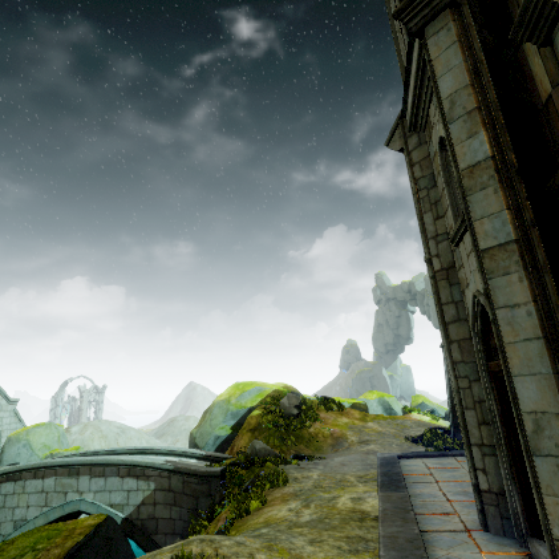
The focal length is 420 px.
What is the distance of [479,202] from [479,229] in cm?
37

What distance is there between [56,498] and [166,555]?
46.0 ft

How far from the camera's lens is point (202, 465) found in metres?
19.6

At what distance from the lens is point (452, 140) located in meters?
6.29

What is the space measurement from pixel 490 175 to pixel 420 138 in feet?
15.5

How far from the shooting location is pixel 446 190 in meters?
8.52

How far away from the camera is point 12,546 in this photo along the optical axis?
8902mm

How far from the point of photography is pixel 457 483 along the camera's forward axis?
40.4 feet

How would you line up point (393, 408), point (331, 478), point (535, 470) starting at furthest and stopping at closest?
point (393, 408) → point (331, 478) → point (535, 470)

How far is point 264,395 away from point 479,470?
1788 centimetres

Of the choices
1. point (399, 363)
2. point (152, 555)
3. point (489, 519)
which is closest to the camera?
point (152, 555)

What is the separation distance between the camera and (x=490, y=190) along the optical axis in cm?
569

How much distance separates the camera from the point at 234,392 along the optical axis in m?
25.7

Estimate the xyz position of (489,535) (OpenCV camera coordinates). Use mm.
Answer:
(3657, 4395, 8193)

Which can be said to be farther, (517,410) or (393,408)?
(393,408)

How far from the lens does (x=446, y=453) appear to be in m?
16.7

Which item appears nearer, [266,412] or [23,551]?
[23,551]

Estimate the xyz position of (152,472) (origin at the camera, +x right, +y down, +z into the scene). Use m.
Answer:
(-5.06, 7.43, 17.68)

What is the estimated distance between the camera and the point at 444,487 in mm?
11960

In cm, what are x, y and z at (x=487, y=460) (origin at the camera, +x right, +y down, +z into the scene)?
(380, 322, 838)

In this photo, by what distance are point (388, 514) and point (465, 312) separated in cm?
439

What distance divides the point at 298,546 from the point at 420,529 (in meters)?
2.45

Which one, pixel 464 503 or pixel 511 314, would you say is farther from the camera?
pixel 464 503
